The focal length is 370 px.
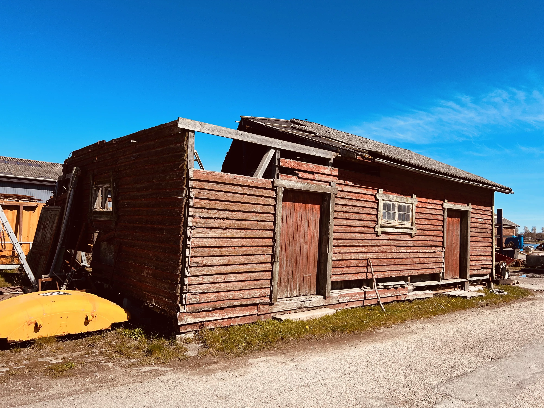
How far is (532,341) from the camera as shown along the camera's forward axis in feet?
23.4

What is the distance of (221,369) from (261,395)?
101 centimetres

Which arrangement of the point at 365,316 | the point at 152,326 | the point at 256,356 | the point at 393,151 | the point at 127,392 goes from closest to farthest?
the point at 127,392 → the point at 256,356 → the point at 152,326 → the point at 365,316 → the point at 393,151

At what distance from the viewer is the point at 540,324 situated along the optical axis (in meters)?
8.55

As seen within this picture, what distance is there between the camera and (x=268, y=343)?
6.29 metres

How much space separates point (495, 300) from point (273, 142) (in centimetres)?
905

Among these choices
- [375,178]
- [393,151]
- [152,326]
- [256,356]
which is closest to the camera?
[256,356]

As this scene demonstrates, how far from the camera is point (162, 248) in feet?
22.5

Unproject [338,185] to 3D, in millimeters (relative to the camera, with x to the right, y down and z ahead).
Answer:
(1586, -451, 8963)

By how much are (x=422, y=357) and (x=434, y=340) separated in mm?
1259

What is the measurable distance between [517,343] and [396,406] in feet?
14.0

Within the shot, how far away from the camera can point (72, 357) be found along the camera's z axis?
18.3 ft

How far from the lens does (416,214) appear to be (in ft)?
36.4

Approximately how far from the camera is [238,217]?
701cm

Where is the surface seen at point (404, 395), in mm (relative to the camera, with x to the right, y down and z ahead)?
(1582, 2284, 4463)

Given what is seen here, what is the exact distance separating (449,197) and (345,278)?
5462 mm

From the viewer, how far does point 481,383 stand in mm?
4921

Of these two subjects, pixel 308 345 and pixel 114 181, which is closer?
pixel 308 345

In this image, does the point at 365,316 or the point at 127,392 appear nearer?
the point at 127,392

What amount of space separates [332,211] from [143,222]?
420cm

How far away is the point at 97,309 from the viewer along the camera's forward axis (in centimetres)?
653

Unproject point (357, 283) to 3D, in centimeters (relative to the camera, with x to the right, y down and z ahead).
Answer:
(226, 211, 995)

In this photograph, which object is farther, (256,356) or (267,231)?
(267,231)
